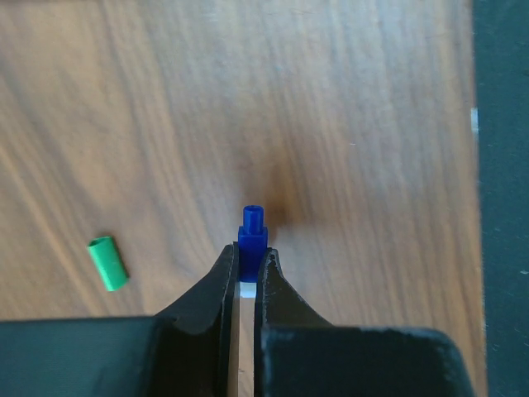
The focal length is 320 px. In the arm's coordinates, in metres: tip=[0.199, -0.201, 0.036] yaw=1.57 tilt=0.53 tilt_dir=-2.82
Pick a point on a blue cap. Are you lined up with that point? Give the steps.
Blue cap: pixel (252, 231)
Going straight down, the gripper lands at: (262, 232)
Error right in the image ≈ 0.002 m
Error up in the image ≈ 0.016 m
Image right, in the arm's axes = (cos(yaw), sin(yaw)) = (cos(1.57), sin(1.57)) = (0.001, 1.000)
Image up, in the arm's axes = (-sin(yaw), cos(yaw)) = (-1.000, 0.001)
Move = error right × image right + error up × image up = 0.002 × (0.001, 1.000) + 0.016 × (-1.000, 0.001) = (-0.016, 0.002) m
Target = tip + move = (0.199, -0.201) + (-0.016, 0.002) = (0.183, -0.199) m
Length of the move = √((-0.016)² + 0.002²) = 0.016 m
Lined up (within 0.02 m)? 0.016 < 0.02, so yes
